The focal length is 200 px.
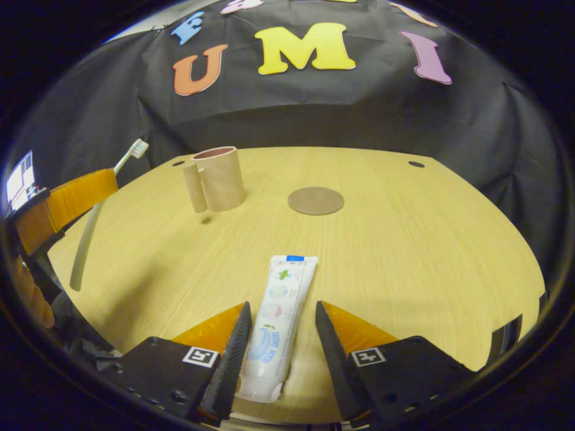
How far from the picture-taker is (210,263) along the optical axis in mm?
218

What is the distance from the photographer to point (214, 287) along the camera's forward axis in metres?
0.187

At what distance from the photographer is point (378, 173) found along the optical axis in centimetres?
42.0

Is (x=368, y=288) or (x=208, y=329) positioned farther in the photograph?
(x=368, y=288)

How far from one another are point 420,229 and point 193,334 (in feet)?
1.005

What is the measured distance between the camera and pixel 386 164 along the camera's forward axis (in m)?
0.473

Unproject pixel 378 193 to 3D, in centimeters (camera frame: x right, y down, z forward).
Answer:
(17.6, -4.9, 33.9)

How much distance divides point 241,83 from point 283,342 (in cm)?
84.1

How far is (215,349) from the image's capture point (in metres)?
0.073

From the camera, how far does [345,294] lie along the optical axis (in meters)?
0.170

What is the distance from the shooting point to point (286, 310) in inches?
5.62

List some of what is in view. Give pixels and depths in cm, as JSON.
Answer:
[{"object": "toothpaste", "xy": [276, 324], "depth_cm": 13.0}]

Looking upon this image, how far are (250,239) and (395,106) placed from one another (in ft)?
2.127

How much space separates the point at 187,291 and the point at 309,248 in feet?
0.524

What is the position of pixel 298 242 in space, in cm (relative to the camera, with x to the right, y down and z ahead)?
(1.4, 3.9, 24.2)

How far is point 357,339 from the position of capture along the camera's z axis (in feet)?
0.272

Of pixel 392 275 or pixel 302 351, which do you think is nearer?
pixel 302 351
